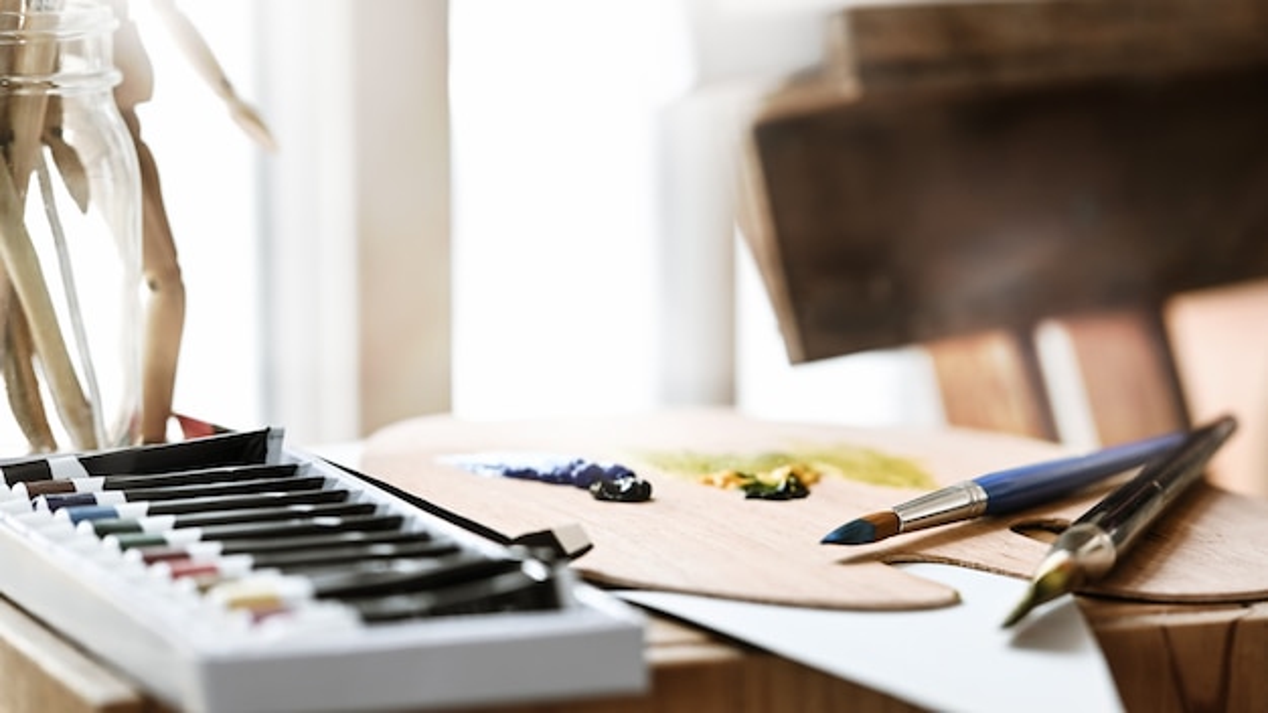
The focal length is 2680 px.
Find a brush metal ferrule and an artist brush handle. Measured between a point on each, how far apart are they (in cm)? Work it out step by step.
Brush metal ferrule: at (942, 507), depth ≈ 86.9 cm
Artist brush handle: at (1068, 474), depth ≈ 93.4 cm
Gap across the image ≈ 5.2 cm
Depth gap = 93.4 − 86.9 = 6.5 cm
Distance = √(gap across the image² + depth gap²) = √(5.2² + 6.5²) = 8.3 cm
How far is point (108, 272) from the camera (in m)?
0.930
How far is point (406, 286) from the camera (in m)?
1.258
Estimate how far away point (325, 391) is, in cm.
125.5
